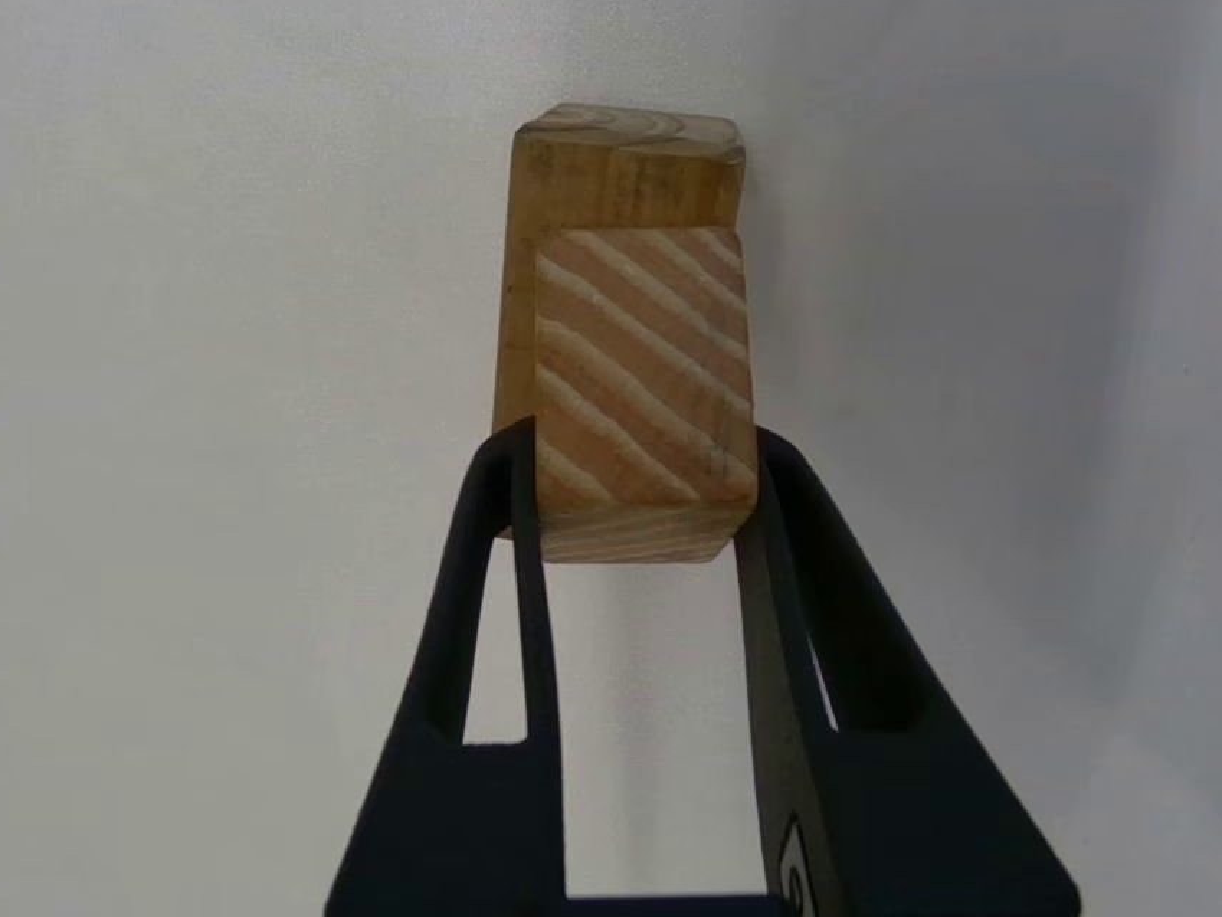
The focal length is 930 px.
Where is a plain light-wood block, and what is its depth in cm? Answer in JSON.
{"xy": [648, 481], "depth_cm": 10.1}
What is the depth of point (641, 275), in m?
0.107
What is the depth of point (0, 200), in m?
0.181
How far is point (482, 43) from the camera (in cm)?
15.2
